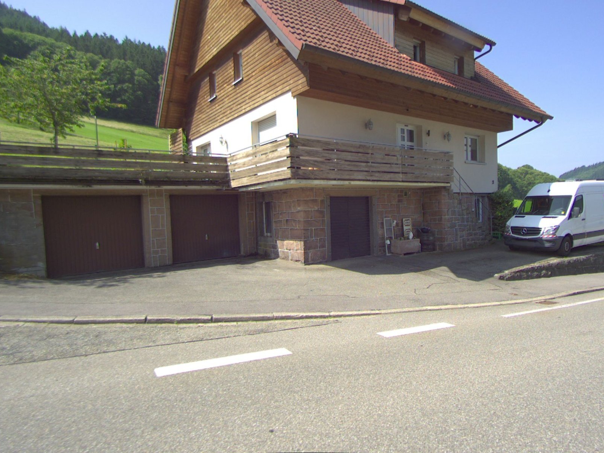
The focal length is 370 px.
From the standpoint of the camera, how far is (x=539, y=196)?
47.8 ft

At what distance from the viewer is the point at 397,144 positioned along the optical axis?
11.8 m

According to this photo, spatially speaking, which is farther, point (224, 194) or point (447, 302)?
point (224, 194)

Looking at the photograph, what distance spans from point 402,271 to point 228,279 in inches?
183

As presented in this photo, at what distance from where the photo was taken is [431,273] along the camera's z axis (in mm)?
10013

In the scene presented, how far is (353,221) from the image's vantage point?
12.7 m

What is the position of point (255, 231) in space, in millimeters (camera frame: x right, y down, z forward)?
(-1651, 172, 13446)

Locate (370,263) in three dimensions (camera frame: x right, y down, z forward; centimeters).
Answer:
(205, 106, 1095)

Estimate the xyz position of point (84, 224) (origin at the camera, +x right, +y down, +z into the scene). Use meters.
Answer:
(-6.15, -0.06, 10.74)

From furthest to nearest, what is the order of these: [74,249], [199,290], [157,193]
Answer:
[157,193] → [74,249] → [199,290]

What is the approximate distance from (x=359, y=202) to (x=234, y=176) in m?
4.32

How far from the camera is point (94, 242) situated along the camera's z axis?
10.8 m

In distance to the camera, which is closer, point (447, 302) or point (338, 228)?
point (447, 302)

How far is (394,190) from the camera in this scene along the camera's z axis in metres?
13.6

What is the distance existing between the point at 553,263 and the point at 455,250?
9.96 feet

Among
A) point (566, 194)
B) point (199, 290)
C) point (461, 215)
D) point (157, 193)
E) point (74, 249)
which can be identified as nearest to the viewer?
point (199, 290)

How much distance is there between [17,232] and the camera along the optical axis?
9616mm

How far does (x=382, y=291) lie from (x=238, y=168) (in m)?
5.90

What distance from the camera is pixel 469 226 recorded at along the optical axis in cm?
1510

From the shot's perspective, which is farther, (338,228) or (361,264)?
(338,228)

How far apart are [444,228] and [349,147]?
19.3 feet

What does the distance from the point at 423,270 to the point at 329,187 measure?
374 cm

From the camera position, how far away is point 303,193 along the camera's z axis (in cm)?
1121
